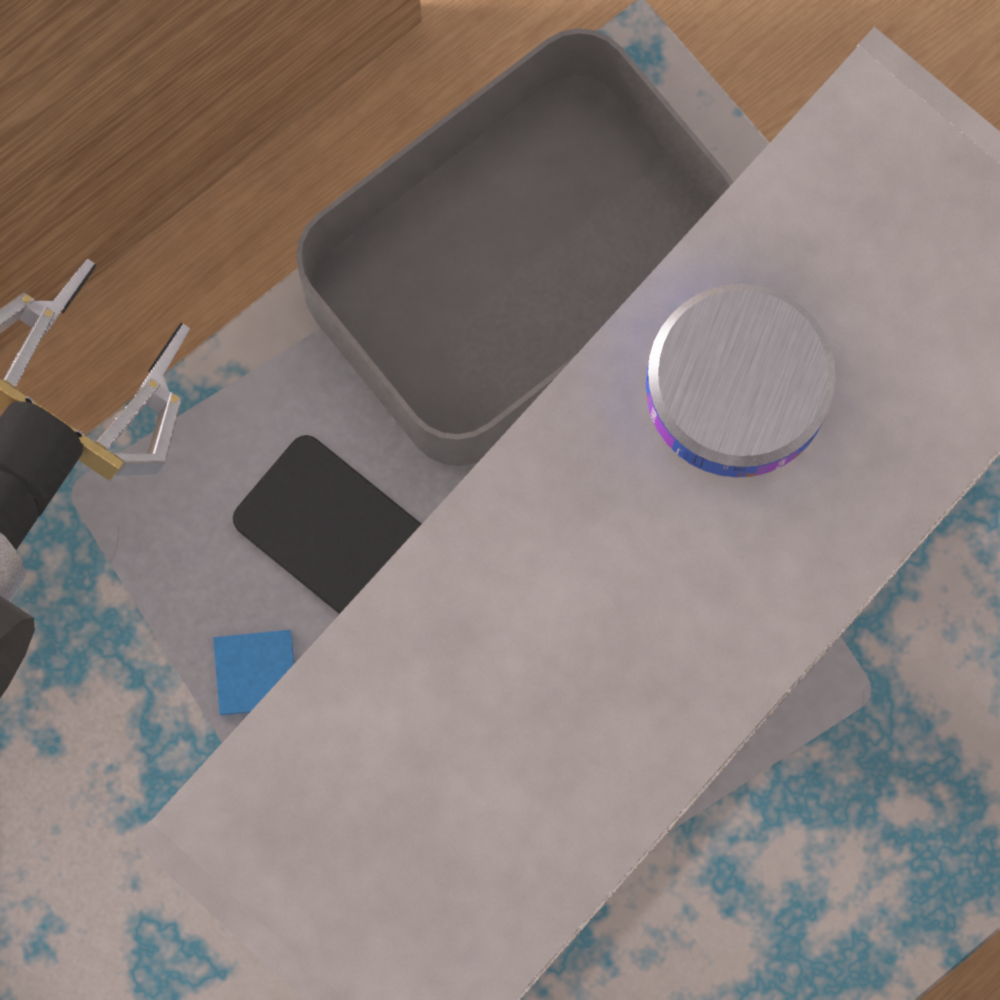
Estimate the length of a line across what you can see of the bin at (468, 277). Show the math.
Physical span ≈ 25.8 cm
Edges: (357, 371), (672, 107)
Apparent span = √((672 − 357)² + (371 − 107)²) = 411 px
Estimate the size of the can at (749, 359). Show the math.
Physical span ≈ 8.8 cm
Edges: (696, 466), (782, 294)
Apparent span = √((782 − 696)² + (466 − 294)²) = 192 px
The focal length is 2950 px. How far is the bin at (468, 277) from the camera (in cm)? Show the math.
Distance = focal length × physical span / apparent span = 2950 × 25.8 / 411 = 185.2 cm
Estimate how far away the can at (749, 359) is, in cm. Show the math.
Distance = focal length × physical span / apparent span = 2950 × 8.8 / 192 = 135.2 cm
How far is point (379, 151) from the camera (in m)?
2.61
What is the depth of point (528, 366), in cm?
190.1
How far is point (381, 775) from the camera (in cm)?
133.7
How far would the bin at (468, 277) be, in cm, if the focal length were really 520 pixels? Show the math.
Distance = focal length × physical span / apparent span = 520 × 25.8 / 411 = 32.6 cm
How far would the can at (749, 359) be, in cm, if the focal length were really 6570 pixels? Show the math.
Distance = focal length × physical span / apparent span = 6570 × 8.8 / 192 = 301.1 cm
